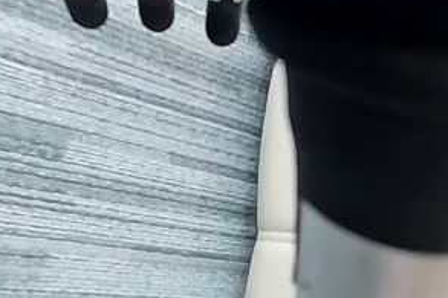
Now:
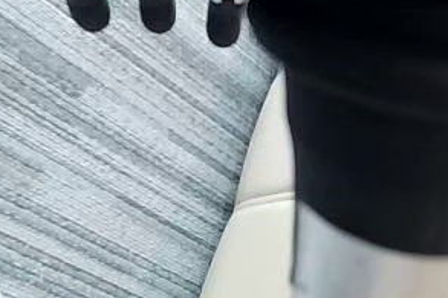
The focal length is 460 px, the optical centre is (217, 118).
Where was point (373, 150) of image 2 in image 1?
on the gripper
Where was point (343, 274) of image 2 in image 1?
on the gripper
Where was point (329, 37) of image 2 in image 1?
on the gripper
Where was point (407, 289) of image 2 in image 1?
on the gripper
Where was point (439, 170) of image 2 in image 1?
on the gripper
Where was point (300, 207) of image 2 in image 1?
on the gripper
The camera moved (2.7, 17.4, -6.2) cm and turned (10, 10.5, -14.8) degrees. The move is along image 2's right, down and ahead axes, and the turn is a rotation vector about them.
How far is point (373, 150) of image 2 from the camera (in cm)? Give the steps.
Match in image 1: it moves with the camera, so can't triangulate
Estimated depth ≈ 5.5 cm
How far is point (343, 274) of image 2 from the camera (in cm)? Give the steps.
Match in image 1: it moves with the camera, so can't triangulate
Estimated depth ≈ 6.7 cm
